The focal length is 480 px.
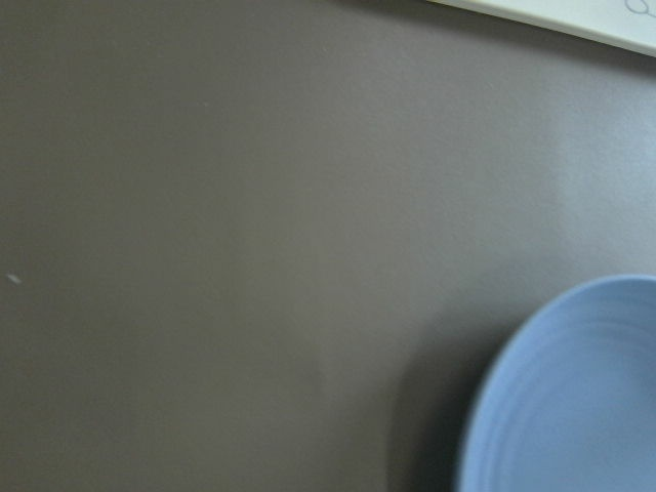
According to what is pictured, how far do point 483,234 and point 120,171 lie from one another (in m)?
0.19

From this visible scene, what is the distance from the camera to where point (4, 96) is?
0.699ft

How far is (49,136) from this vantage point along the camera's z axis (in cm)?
21.6

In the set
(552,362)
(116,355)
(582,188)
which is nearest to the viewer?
(116,355)

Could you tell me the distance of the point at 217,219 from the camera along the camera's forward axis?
22.9 centimetres

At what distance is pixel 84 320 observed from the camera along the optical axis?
20.6 centimetres

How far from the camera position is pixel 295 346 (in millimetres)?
227

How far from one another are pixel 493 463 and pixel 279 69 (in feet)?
0.75

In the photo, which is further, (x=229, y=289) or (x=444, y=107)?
(x=444, y=107)

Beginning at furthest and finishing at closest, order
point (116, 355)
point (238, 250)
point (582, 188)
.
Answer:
point (582, 188) > point (238, 250) > point (116, 355)

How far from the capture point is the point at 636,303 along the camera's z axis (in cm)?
25.6

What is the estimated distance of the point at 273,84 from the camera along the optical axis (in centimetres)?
24.9

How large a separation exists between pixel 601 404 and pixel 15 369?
288mm

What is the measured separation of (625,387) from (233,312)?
22.0 cm

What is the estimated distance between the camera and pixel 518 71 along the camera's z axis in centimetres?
28.9

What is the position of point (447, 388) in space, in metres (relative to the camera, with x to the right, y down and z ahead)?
(0.060, 0.071, 0.242)

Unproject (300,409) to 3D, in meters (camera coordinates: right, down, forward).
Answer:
(-0.013, 0.075, 0.223)

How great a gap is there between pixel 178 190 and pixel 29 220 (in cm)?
6.4

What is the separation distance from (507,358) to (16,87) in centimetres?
26.9

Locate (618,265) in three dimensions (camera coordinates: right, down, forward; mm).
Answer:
(173, 10, 284)

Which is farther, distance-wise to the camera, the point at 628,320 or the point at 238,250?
the point at 628,320

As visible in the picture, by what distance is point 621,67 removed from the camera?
31.1cm

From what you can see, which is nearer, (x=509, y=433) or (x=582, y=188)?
(x=509, y=433)
